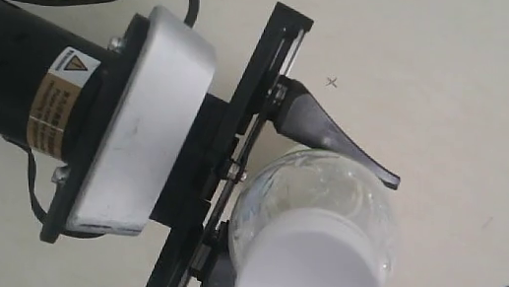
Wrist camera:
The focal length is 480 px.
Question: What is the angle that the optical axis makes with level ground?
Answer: Roughly 75 deg

